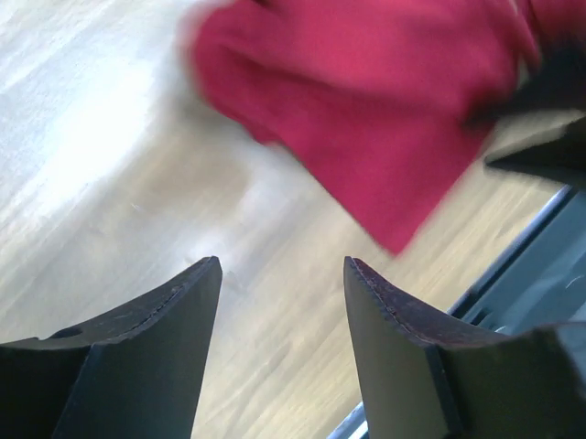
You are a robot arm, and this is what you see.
Taken left-right from the claw, the red shirt at x=367, y=120 is located 0.055 m right.
In this image, the depth of the red shirt at x=367, y=120 is roughly 0.240 m.
